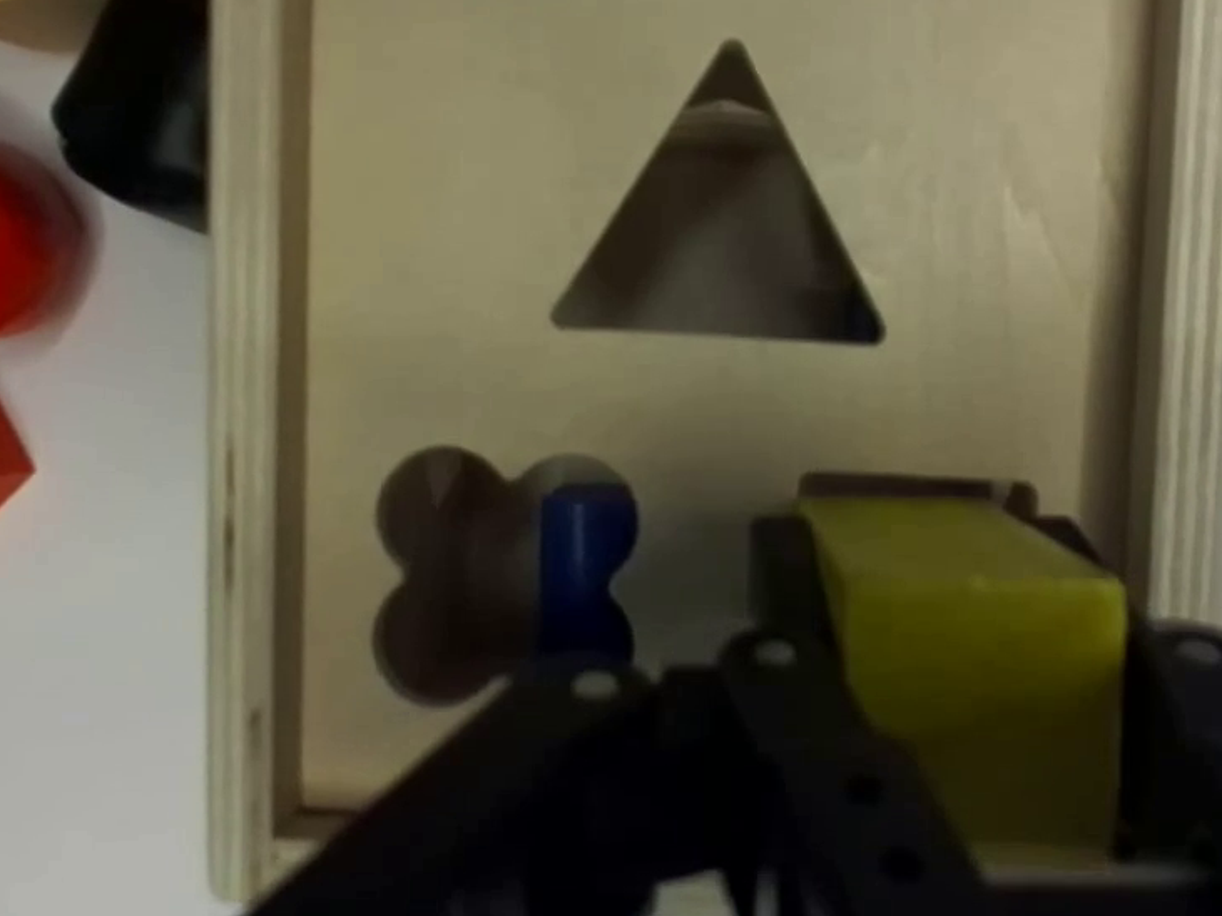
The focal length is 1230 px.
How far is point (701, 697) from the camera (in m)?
0.127
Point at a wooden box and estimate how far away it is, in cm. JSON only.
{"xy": [465, 62], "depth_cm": 17.1}
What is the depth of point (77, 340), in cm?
31.1
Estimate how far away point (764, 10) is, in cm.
17.2
